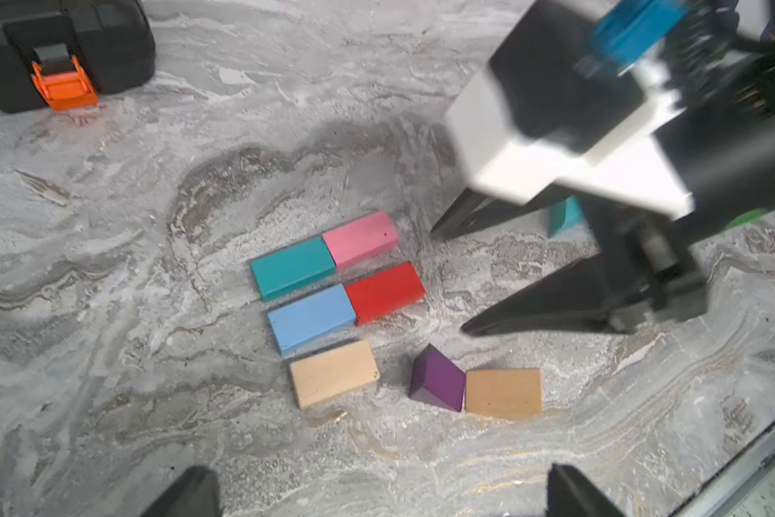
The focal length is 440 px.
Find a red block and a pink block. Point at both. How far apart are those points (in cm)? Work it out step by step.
Red block: pixel (391, 288), depth ≈ 34.7 cm
Pink block: pixel (361, 239), depth ≈ 36.1 cm
Offset in the image plane ≈ 4.4 cm
Depth offset = 36.1 − 34.7 = 1.4 cm
Distance = √(offset in the image plane² + depth offset²) = √(4.4² + 1.4²) = 4.6 cm
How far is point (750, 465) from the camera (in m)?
0.347
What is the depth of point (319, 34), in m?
0.484
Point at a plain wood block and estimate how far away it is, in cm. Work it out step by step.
Pixel: (339, 370)
Opposite edges: (294, 386), (374, 358)
Apparent span = √((374 − 294)² + (386 − 358)²) = 85 px
True span ≈ 5.8 cm
Depth = focal length × true span / apparent span = 440 × 5.8 / 85 = 30.0 cm
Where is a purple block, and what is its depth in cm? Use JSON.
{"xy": [439, 381], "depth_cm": 31.5}
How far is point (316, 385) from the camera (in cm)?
30.4
